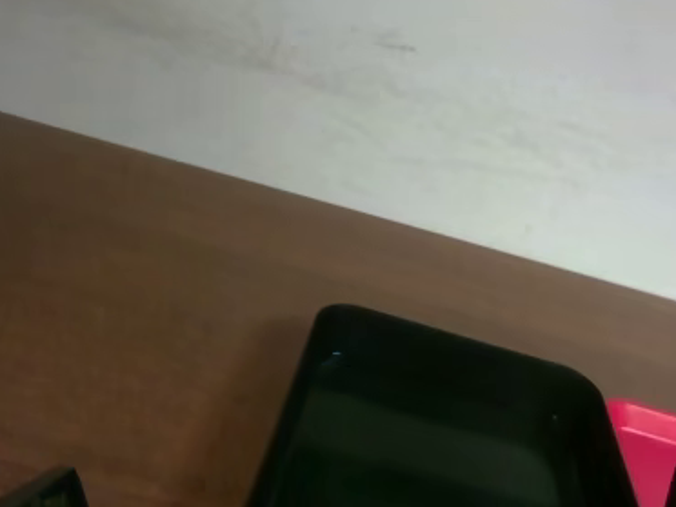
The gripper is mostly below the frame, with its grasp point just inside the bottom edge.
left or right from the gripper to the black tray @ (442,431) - Right.
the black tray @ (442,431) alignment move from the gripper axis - Right: 3.8 centimeters; down: 17.1 centimeters.
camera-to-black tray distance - 36.7 centimeters.
